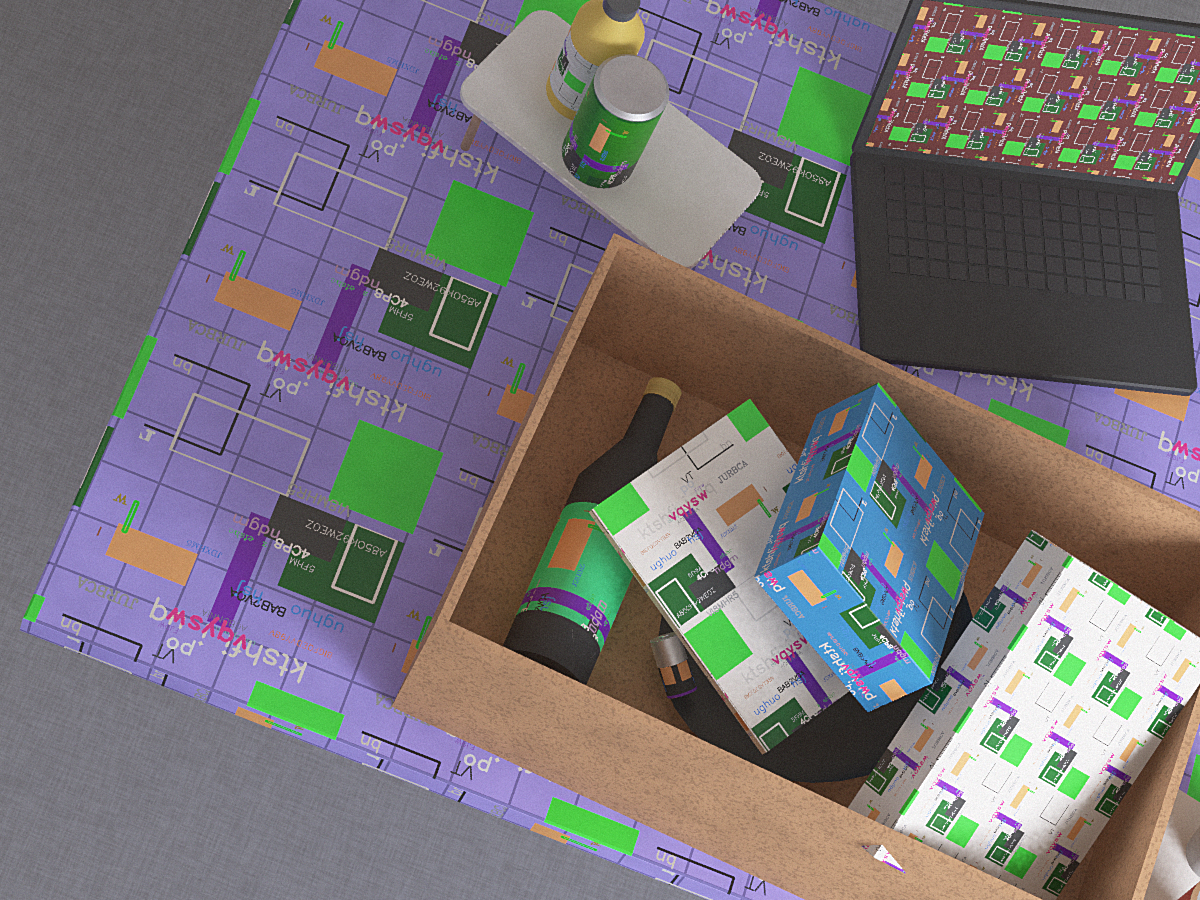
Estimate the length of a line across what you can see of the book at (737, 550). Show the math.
Real span ≈ 24.1 cm
Edge pixels: (669, 455), (841, 695)
Span in pixels = √((841 − 669)² + (695 − 455)²) = 295 px
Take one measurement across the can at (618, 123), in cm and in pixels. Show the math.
Real span ≈ 6.5 cm
Edge pixels: (580, 104), (649, 138)
Span in pixels = √((649 − 580)² + (138 − 104)²) = 77 px
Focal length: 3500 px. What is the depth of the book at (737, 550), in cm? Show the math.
Depth = focal length × real span ÷ span in pixels = 3500 × 24.1 ÷ 295 = 285.9 cm
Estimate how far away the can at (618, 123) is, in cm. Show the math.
Depth = focal length × real span ÷ span in pixels = 3500 × 6.5 ÷ 77 = 295.5 cm
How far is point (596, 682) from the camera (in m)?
2.92
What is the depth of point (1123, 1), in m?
4.52
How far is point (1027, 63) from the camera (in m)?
3.15
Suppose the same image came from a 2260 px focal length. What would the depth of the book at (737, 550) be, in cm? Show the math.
Depth = focal length × real span ÷ span in pixels = 2260 × 24.1 ÷ 295 = 184.6 cm
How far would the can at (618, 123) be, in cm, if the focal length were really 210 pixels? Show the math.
Depth = focal length × real span ÷ span in pixels = 210 × 6.5 ÷ 77 = 17.7 cm
